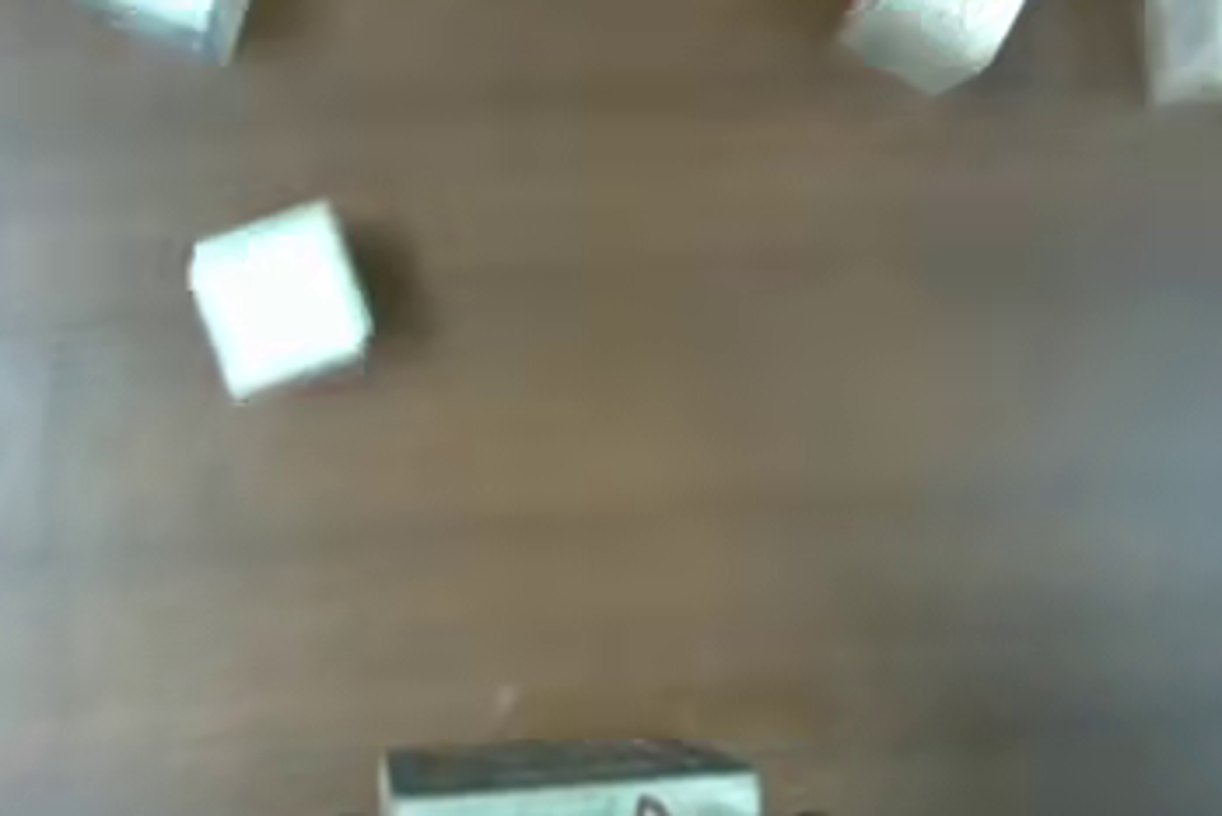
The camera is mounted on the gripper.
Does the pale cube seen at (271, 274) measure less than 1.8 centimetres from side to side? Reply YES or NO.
NO
